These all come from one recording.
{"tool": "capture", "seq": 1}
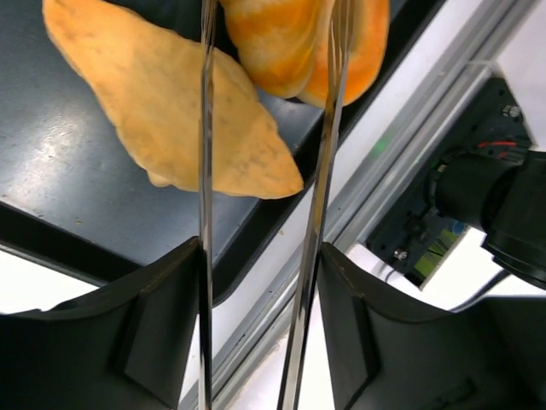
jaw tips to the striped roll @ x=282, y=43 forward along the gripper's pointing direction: 0.098 m
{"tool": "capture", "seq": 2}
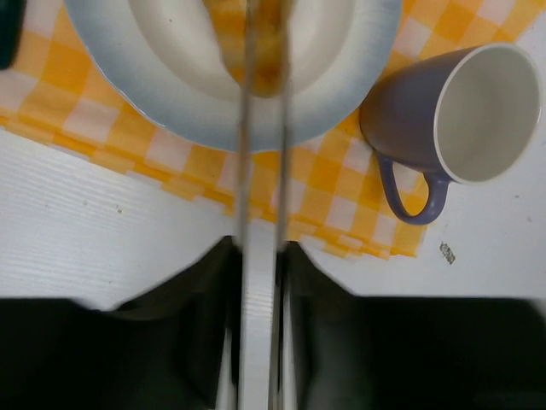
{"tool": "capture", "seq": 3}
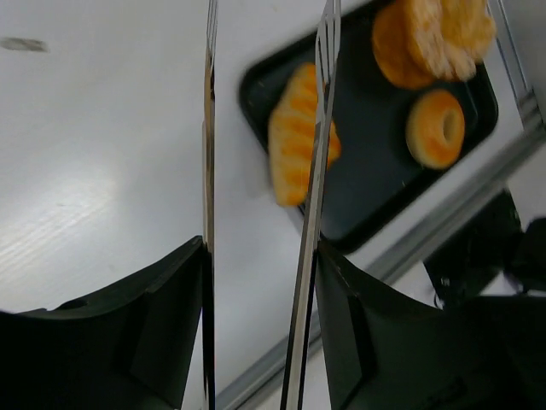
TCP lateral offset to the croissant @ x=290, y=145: 0.021 m to the right
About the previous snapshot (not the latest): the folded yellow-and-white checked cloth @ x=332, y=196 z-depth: 0.281 m
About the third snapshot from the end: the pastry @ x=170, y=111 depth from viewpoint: 0.175 m
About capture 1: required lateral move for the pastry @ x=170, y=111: left
